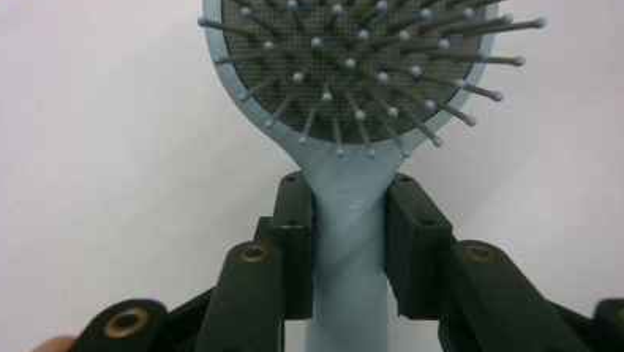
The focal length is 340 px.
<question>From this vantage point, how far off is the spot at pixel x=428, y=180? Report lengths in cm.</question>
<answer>Estimated at 17.0 centimeters.</answer>
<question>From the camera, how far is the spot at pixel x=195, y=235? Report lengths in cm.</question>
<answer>I'd estimate 17.3 centimeters.</answer>
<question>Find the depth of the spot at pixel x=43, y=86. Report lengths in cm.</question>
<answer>Estimated at 22.0 centimeters.</answer>
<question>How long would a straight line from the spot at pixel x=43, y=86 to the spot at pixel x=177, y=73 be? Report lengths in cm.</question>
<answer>Close to 9.0 centimeters.</answer>
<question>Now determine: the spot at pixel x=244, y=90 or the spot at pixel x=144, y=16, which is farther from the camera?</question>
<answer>Probably the spot at pixel x=144, y=16.</answer>
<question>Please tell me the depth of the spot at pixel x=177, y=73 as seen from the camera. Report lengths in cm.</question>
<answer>Estimated at 21.1 centimeters.</answer>
